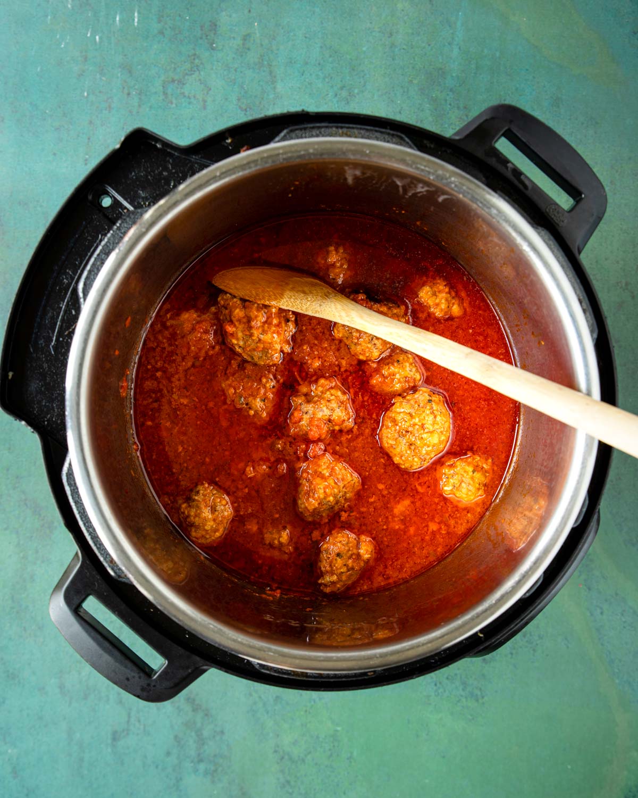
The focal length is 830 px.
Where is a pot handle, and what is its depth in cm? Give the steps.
Position in the image: (111, 645)
Edges: (57, 584), (179, 691)
Span in pixels = √((179 - 57)² + (691 - 584)²) = 162 px
Real span ≈ 7.5 cm
Depth = focal length × real span / span in pixels = 830 × 7.5 / 162 = 38.4 cm
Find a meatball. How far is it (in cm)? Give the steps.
Position in the image: (416, 429)
Edges: (399, 465), (431, 391)
Span in pixels = √((431 - 399)² + (465 - 391)²) = 81 px
Real span ≈ 4.1 cm
Depth = focal length × real span / span in pixels = 830 × 4.1 / 81 = 42.0 cm
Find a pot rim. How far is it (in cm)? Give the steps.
Position in the image: (133, 555)
Edges: (312, 140), (328, 671)
Span in pixels = √((328 - 312)² + (671 - 140)²) = 531 px
Real span ≈ 23.0 cm
Depth = focal length × real span / span in pixels = 830 × 23.0 / 531 = 36.0 cm
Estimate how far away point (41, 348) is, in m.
0.379
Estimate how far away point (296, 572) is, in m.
0.430
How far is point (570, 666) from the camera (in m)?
0.477
